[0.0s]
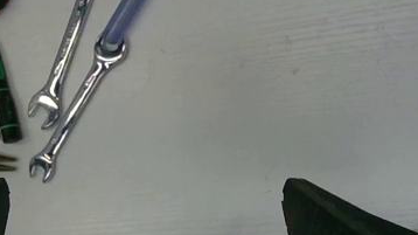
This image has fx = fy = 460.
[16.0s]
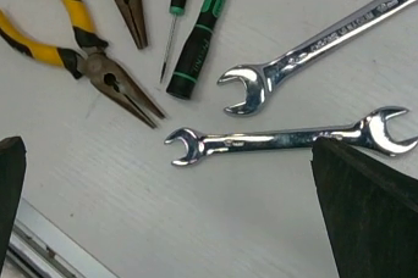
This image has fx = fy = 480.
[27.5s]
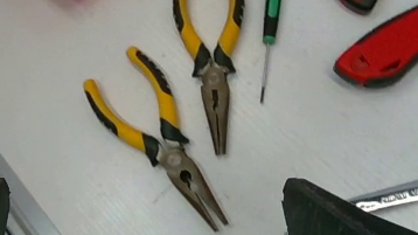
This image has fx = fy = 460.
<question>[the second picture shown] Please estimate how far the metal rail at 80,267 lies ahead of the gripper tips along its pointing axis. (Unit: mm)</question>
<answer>35 millimeters</answer>
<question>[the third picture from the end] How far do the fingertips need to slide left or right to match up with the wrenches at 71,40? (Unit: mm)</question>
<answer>Left 63 millimeters</answer>
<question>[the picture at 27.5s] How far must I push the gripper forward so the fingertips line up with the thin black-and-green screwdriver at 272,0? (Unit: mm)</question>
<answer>228 millimeters</answer>
